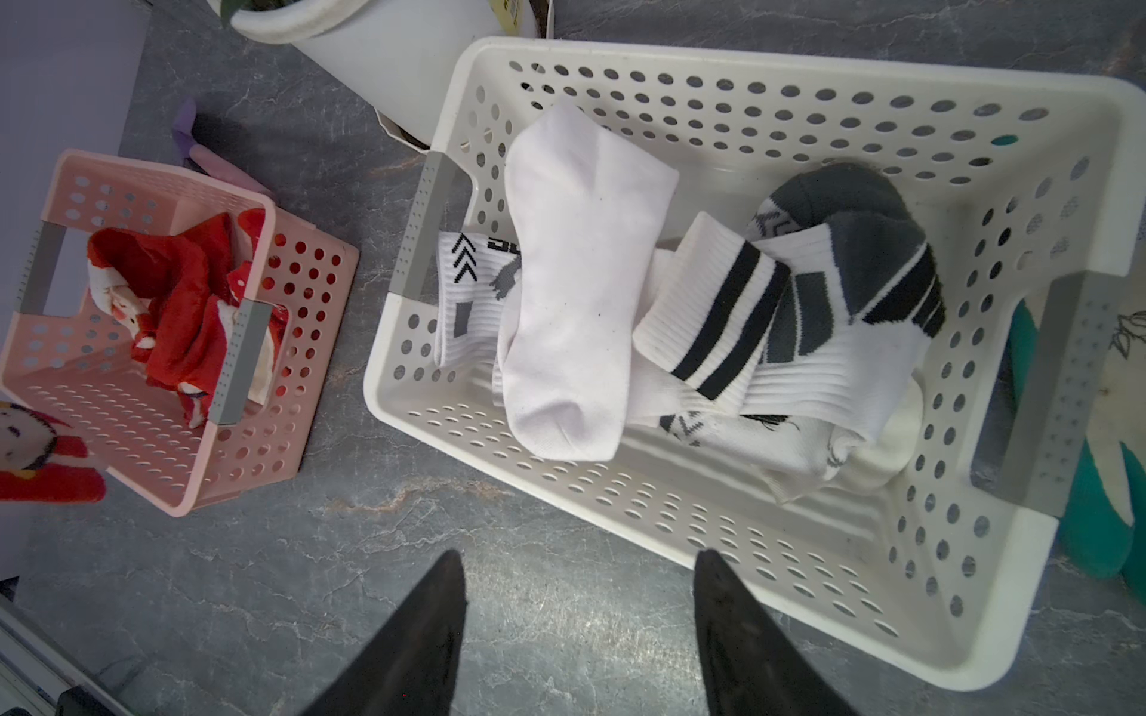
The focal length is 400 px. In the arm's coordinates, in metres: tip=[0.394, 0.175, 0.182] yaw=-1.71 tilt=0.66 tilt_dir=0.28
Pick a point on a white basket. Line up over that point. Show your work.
White basket: pixel (1012, 155)
Going straight down, the gripper lands at: (655, 474)
Error right in the picture: about 0.161 m
Error up in the picture: about 0.141 m
Picture right, in the arm's axes = (cos(yaw), sin(yaw)) = (cos(-1.71), sin(-1.71)) = (-0.139, -0.990)
Picture up, in the arm's axes = (-sin(yaw), cos(yaw)) = (0.990, -0.139)
Move = error right * picture right + error up * picture up = 0.161 * (-0.139, -0.990) + 0.141 * (0.990, -0.139) = (0.117, -0.179) m
Goal = tip + move = (0.394, 0.175) + (0.117, -0.179) = (0.511, -0.004) m
Length of the move = sqrt(0.117^2 + (-0.179)^2) = 0.214 m
Lined up before moving (within 0.02 m)? 0.214 >= 0.02, so no
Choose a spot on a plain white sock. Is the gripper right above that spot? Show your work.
Plain white sock: pixel (591, 190)
Going straight down, the gripper lands at: (655, 474)
Error right in the picture: about -0.024 m
Error up in the picture: about 0.140 m
Picture right, in the arm's axes = (cos(yaw), sin(yaw)) = (cos(-1.71), sin(-1.71)) = (-0.139, -0.990)
Picture up, in the arm's axes = (-sin(yaw), cos(yaw)) = (0.990, -0.139)
Move = error right * picture right + error up * picture up = -0.024 * (-0.139, -0.990) + 0.140 * (0.990, -0.139) = (0.142, 0.004) m
Goal = tip + move = (0.394, 0.175) + (0.142, 0.004) = (0.536, 0.179) m
Length of the move = sqrt(0.142^2 + 0.004^2) = 0.142 m
Lined up (within 0.02 m)? 0.142 >= 0.02, so no
